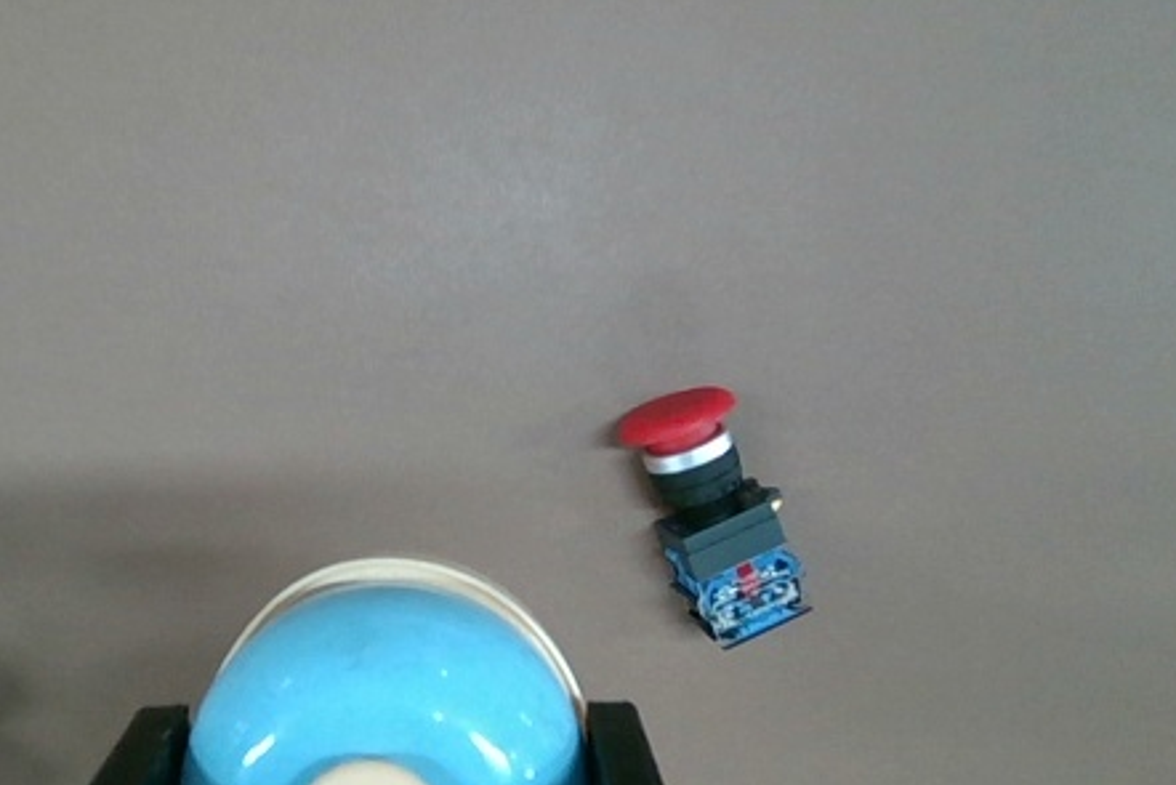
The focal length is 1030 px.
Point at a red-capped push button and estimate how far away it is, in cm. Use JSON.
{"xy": [679, 421], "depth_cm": 31.6}
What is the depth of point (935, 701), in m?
0.363
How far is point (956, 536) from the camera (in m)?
0.361
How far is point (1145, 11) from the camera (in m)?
0.360
